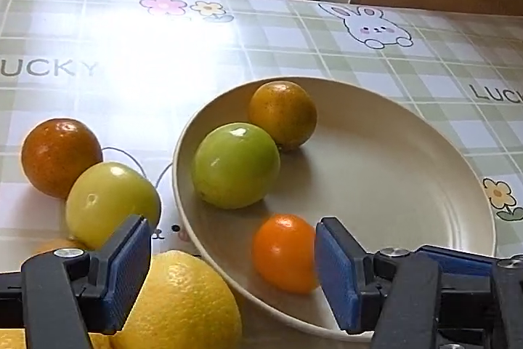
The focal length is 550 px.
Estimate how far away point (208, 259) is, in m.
0.241
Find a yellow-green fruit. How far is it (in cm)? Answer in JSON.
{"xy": [112, 202], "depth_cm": 24.0}
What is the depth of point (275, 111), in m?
0.316
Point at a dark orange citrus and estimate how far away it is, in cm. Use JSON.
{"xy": [61, 156], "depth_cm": 26.1}
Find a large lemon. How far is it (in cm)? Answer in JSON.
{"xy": [187, 318], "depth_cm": 19.0}
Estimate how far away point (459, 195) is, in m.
0.318
